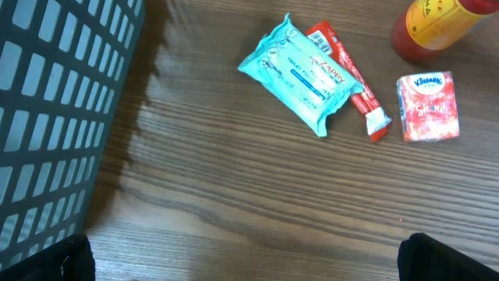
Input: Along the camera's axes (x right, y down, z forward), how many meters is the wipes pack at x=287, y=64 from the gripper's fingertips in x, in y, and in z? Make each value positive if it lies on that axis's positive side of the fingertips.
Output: [0.040, -0.112, 0.264]
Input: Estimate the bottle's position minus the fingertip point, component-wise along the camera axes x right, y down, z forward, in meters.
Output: [0.173, -0.141, 0.201]
